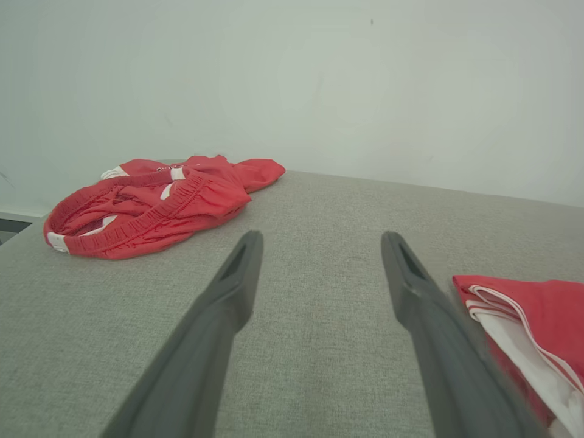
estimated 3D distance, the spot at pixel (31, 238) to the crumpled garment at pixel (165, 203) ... 0.155 m.
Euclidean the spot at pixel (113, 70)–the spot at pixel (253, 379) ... 0.707 m.
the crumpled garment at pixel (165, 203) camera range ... 0.300 m.
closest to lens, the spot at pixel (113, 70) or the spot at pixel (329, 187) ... The spot at pixel (329, 187).
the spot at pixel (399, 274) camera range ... 0.084 m.
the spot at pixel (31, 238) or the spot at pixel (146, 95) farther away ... The spot at pixel (146, 95).
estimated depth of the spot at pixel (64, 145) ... 0.730 m.
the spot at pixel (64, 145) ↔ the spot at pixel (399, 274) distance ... 0.887 m.
